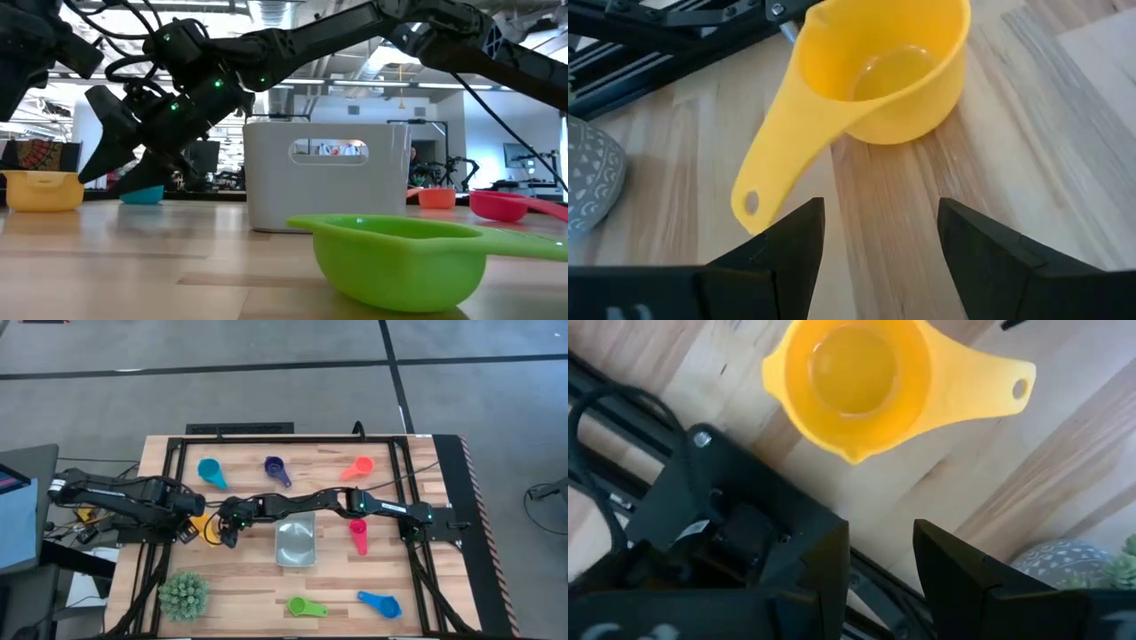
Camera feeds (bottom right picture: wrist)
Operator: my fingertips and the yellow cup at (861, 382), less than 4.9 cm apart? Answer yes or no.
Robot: No
